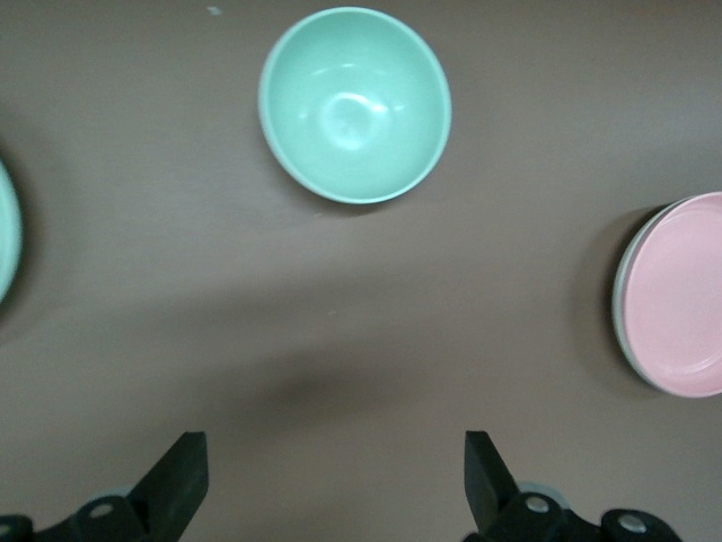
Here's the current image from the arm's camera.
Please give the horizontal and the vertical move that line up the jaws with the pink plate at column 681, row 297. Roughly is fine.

Right: 0.33 metres, up: 0.02 metres.

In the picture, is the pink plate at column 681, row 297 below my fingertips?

No.

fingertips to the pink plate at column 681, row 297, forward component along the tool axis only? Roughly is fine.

0.27 metres.

